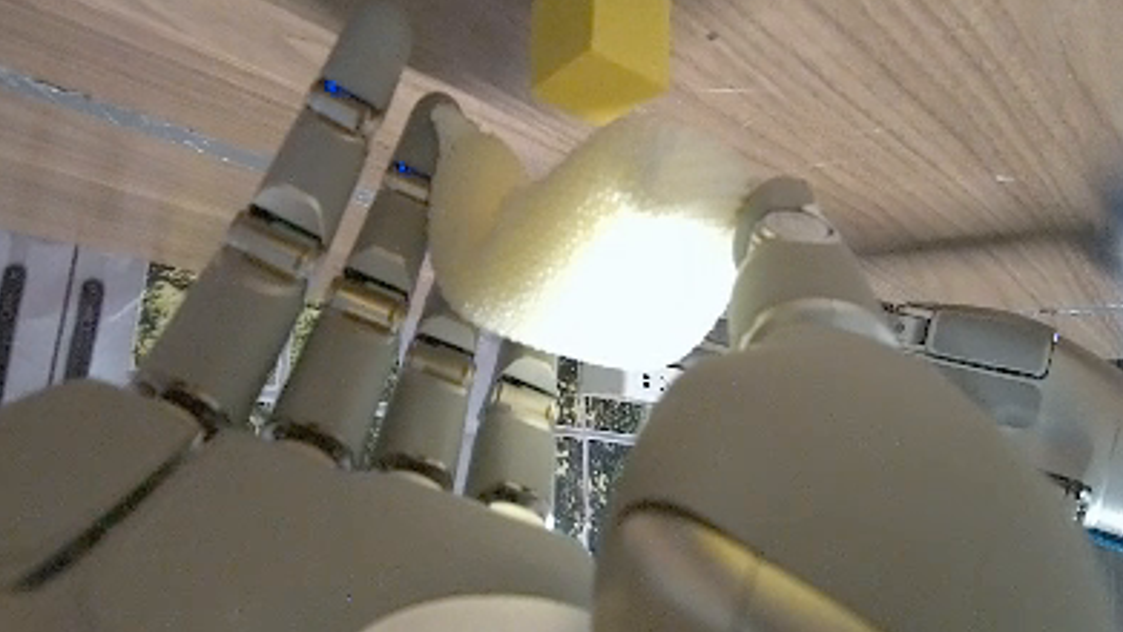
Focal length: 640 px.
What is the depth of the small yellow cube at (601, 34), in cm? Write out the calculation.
Actual size ≈ 3.3 cm
Edge pixels: (532, 34), (670, 34)
Apparent size = 670 − 532 = 138 px
Depth = focal length × actual size ÷ apparent size = 640 × 3.3 ÷ 138 = 15.3 cm
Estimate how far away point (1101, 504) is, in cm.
26.4
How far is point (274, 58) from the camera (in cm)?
20.1
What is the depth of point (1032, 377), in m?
0.281
